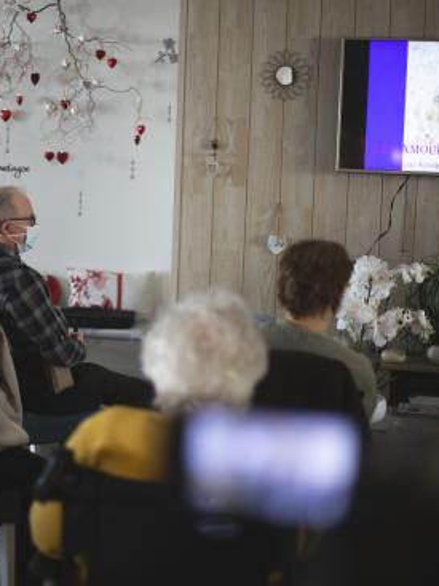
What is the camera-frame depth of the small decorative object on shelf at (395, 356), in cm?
461.7
